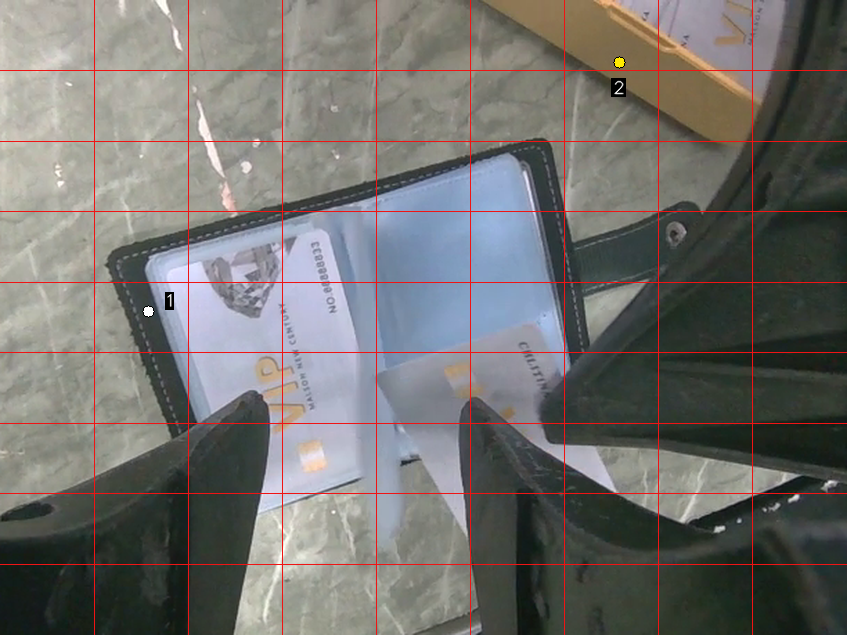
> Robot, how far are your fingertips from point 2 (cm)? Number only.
14.4
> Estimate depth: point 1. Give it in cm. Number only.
19.6
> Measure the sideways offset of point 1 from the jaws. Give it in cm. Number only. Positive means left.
7.3
